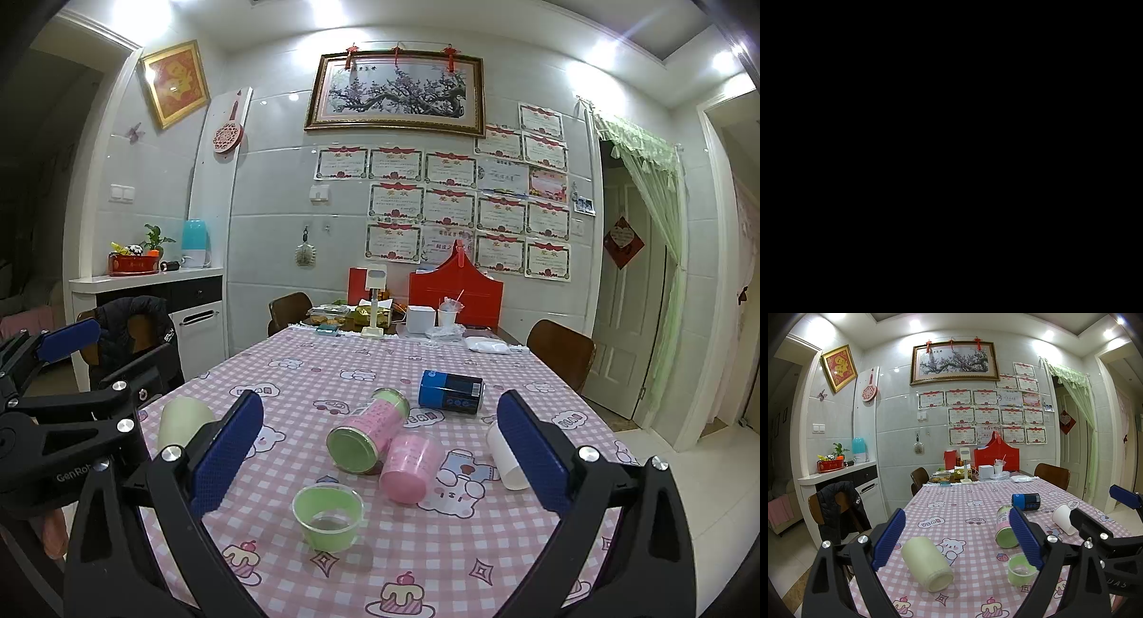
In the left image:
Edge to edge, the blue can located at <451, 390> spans three inches.
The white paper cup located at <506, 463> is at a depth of eleven inches.
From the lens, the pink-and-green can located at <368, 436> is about twelve inches away.
